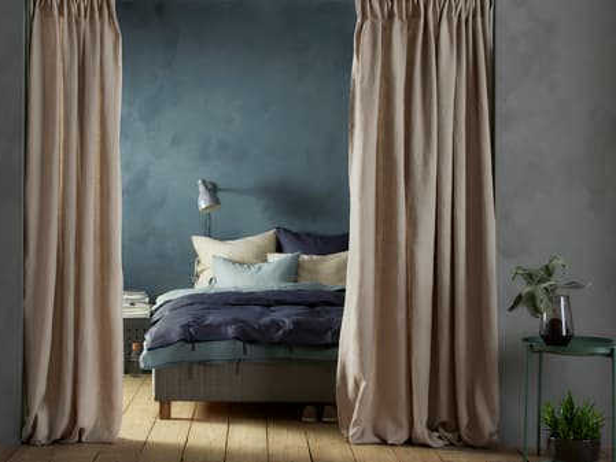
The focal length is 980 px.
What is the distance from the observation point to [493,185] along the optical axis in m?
4.65

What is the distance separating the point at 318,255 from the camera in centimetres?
728

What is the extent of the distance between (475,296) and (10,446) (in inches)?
89.3

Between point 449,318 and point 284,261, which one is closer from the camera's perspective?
point 449,318

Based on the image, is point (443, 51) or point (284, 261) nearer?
point (443, 51)

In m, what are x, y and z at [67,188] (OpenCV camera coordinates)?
(-1.12, -0.20, 4.53)

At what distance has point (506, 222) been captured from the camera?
4.65 metres

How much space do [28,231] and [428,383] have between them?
6.60 feet

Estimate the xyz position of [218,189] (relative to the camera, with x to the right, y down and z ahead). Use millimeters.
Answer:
(-701, -323, 7648)

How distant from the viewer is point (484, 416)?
4.54 meters

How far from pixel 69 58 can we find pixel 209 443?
1.95 m

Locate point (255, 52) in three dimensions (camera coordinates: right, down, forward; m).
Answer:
(-0.41, -1.40, 7.67)

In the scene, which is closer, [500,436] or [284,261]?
[500,436]

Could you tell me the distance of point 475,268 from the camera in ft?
15.1

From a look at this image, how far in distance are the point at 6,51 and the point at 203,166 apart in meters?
3.16

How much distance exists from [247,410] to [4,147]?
6.70 ft

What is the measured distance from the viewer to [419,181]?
4.62 metres

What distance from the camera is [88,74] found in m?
4.58

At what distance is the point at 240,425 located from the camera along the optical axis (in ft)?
16.7

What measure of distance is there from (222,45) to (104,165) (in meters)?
3.24

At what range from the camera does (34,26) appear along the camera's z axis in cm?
454
